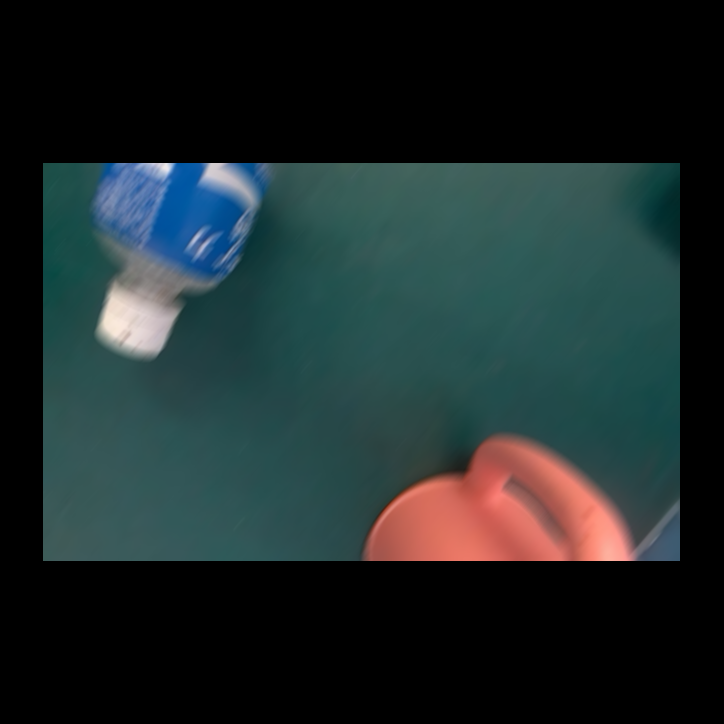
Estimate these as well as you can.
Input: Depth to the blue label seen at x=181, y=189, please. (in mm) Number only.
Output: 155
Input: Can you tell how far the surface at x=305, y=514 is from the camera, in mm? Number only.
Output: 245
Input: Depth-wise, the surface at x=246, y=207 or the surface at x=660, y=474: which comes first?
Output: surface at x=246, y=207
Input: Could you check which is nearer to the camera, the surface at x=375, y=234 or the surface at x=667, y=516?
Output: surface at x=375, y=234
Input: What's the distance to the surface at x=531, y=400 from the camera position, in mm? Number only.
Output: 251
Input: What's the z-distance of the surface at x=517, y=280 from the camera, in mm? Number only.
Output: 239
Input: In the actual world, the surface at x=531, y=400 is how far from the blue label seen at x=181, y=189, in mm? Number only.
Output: 187
